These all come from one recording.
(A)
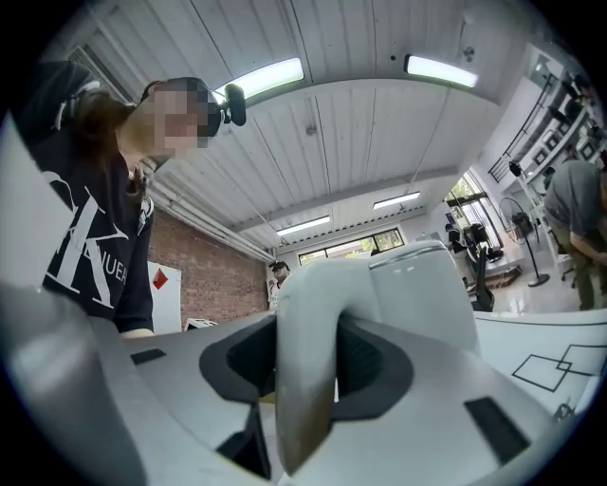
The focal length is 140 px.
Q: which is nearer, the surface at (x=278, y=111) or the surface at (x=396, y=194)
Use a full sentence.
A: Between the surface at (x=278, y=111) and the surface at (x=396, y=194), the lens is nearest to the surface at (x=278, y=111).
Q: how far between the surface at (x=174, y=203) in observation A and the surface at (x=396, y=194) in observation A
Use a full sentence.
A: The vector from the surface at (x=174, y=203) in observation A to the surface at (x=396, y=194) in observation A has a length of 4.52 m.
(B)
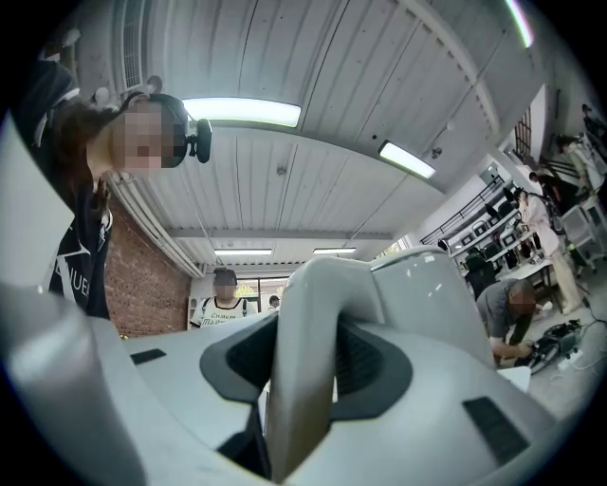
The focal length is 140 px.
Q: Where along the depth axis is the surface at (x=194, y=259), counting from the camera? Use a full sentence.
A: The camera is separated from the surface at (x=194, y=259) by 3.61 m.
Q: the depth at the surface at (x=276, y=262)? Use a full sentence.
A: The surface at (x=276, y=262) appears at a camera distance of 4.53 m.
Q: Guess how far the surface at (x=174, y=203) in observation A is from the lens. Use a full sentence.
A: The surface at (x=174, y=203) in observation A lies at roughly 1.59 m from the camera.
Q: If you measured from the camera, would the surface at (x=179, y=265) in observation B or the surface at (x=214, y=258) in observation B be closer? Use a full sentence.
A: Between the surface at (x=214, y=258) in observation B and the surface at (x=179, y=265) in observation B, the nearer to the camera turns out to be the surface at (x=179, y=265) in observation B.
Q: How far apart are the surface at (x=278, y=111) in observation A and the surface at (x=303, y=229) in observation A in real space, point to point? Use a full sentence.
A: The actual distance between the surface at (x=278, y=111) in observation A and the surface at (x=303, y=229) in observation A is close to 3.01 m.
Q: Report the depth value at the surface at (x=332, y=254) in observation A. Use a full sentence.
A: The distance between the lens and the surface at (x=332, y=254) in observation A is 4.64 m.
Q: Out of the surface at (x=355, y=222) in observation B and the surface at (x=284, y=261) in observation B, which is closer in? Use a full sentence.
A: The surface at (x=355, y=222) in observation B and the surface at (x=284, y=261) in observation B differ in depth, and the closer of them is the surface at (x=355, y=222) in observation B.
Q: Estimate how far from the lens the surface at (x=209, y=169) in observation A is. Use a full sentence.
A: The distance between the lens and the surface at (x=209, y=169) in observation A is 1.71 m.
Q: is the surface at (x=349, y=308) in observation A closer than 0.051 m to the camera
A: No.
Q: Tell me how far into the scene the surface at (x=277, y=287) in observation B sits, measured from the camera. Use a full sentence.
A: The surface at (x=277, y=287) in observation B lies at roughly 4.51 m from the camera.
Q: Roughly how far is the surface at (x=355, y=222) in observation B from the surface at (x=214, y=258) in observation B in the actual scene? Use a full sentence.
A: The Euclidean distance from the surface at (x=355, y=222) in observation B to the surface at (x=214, y=258) in observation B measures 3.95 m.
